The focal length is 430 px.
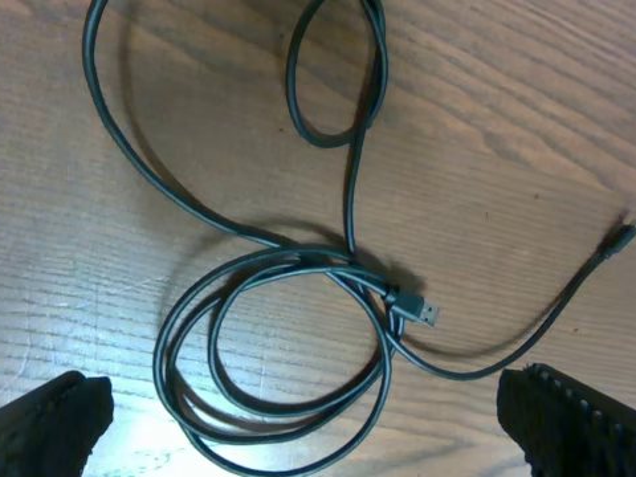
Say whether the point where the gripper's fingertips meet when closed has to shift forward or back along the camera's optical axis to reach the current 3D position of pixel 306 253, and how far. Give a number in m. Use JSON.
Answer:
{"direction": "forward", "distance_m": 0.132}

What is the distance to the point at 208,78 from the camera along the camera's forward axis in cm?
20.7

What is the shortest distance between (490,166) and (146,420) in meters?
0.24

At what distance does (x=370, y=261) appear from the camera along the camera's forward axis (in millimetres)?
243

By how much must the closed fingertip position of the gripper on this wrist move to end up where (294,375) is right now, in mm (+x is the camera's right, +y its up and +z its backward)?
(-9, -41, -141)

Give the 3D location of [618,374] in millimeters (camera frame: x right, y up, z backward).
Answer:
(214, -97, -312)

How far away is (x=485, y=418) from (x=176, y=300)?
0.685 feet

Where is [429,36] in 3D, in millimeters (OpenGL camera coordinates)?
(62, 112, -240)

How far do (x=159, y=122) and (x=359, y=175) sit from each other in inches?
4.17

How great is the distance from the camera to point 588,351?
301mm

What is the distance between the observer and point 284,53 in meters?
0.22

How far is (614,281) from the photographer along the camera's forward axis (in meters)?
0.30

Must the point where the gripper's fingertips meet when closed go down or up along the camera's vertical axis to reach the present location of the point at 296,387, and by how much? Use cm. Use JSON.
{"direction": "down", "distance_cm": 4.8}

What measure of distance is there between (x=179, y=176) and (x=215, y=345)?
0.283 ft

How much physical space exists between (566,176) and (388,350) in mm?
161

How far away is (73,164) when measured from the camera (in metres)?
0.19

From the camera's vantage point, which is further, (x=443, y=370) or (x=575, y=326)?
(x=575, y=326)

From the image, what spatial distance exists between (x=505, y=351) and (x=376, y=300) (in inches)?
3.93

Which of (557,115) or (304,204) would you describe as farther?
(557,115)

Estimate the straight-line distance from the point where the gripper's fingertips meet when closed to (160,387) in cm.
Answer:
14.0

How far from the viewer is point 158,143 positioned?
0.20 meters

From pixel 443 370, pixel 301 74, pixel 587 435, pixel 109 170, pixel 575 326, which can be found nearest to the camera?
pixel 587 435

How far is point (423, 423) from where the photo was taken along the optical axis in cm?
26.6

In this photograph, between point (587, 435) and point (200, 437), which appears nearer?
point (587, 435)

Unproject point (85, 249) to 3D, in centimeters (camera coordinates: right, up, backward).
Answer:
(-10.9, -0.5, -19.8)

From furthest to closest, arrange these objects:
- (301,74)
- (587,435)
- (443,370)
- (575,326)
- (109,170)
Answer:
(575,326)
(443,370)
(301,74)
(109,170)
(587,435)

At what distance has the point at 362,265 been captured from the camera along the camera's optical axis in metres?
0.24
